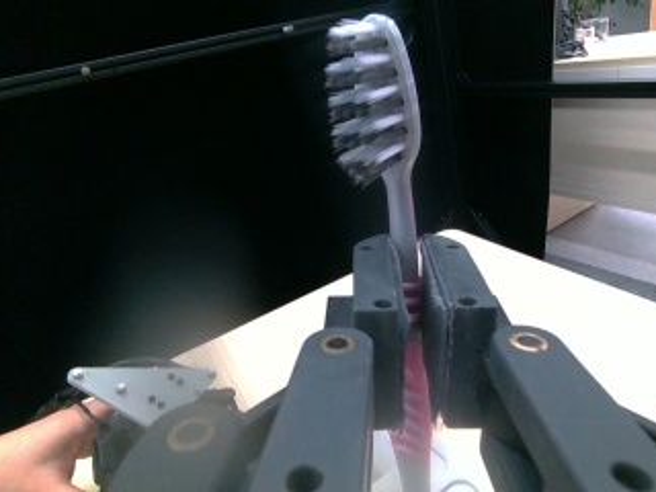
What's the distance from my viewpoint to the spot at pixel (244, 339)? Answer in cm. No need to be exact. 58 centimetres.
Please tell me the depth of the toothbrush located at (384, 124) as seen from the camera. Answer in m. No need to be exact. 0.09 metres.
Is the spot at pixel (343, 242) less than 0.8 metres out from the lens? No.
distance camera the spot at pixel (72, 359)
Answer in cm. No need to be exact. 127 centimetres.
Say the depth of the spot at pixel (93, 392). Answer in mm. 298 millimetres.
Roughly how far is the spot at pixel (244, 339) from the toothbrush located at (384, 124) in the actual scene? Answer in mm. 530 millimetres.
